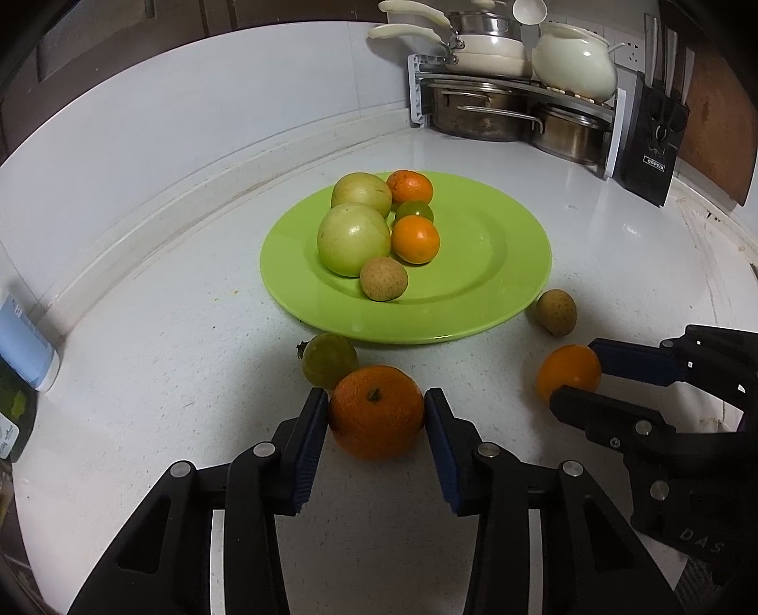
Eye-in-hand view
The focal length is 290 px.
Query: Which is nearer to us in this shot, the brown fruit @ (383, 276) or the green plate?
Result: Between the brown fruit @ (383, 276) and the green plate, the one more in the foreground is the brown fruit.
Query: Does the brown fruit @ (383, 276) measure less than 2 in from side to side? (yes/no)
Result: yes
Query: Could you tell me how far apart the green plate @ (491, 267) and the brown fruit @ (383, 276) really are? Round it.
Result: A string stretched from the green plate @ (491, 267) to the brown fruit @ (383, 276) would measure 3 in.
